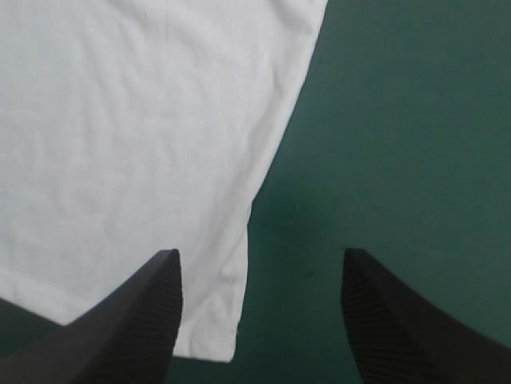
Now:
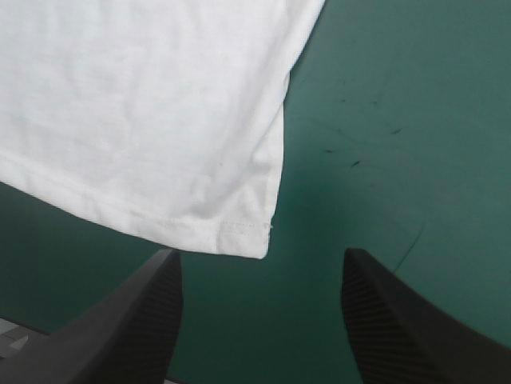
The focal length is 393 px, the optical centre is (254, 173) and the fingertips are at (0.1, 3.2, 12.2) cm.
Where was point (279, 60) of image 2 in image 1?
[243, 192]
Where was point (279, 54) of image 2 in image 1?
[243, 186]
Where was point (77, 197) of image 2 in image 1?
[61, 306]
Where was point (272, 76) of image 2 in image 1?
[237, 204]
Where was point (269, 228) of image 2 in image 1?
[235, 333]
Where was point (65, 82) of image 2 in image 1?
[52, 203]
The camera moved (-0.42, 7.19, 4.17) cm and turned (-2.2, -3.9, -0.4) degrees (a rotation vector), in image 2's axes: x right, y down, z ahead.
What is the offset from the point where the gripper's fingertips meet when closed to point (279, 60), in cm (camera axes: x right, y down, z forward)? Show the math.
In image 1: (243, 192)
Lens distortion: small
Without the rotation = (243, 192) rotated by (2.2, 3.9, 0.4) degrees = (270, 177)
Disparity in y = 177 - 60 = 117 px
Pixels from centre = 177 - 173 = 4 px
Depth = (focal length * move down - pixels from centre * move ahead) / disparity = (393 * 7.19 - 4 * 4.17) / 117 = (2825.67 - 16.68) / 117 = 2808.99 / 117 = 24.0 cm
Right of the camera = (x - centre x) * depth / focal length = (279 - 254) * 24.0 / 393 = 1.5 cm
Down from the camera = (y - centre y) * depth / focal length = (60 - 173) * 24.0 / 393 = -6.9 cm
Offset = (right, down, depth) - fingertips = (1.5, -6.9, 24.0) - (0.1, 3.2, 12.2) = (1.4, -10.1, 11.8) cm
If I closed now, would that point be between the fingertips? no
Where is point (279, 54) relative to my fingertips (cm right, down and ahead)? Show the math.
In image 1: (243, 186)
Lens distortion: small
Without the rotation = (243, 186) rotated by (2.2, 3.9, 0.4) degrees = (270, 171)
Disparity in y = 171 - 54 = 117 px
Pixels from centre = 171 - 173 = -2 px
Depth = (focal length * move down - pixels from centre * move ahead) / disparity = (393 * 7.19 - (-2) * 4.17) / 117 = (2825.67 - (-8.34)) / 117 = 2834.01 / 117 = 24.2 cm
Right of the camera = (x - centre x) * depth / focal length = (279 - 254) * 24.2 / 393 = 1.5 cm
Down from the camera = (y - centre y) * depth / focal length = (54 - 173) * 24.2 / 393 = -7.3 cm
Offset = (right, down, depth) - fingertips = (1.5, -7.3, 24.2) - (0.1, 3.2, 12.2) = (1.4, -10.5, 12.0) cm
If I closed now, would that point be between the fingertips? no
